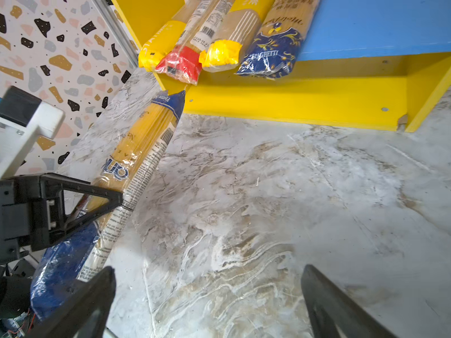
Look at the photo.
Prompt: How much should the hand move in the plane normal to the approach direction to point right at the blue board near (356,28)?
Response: right 219 millimeters, up 132 millimeters

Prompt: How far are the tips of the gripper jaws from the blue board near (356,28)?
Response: ~369 millimeters

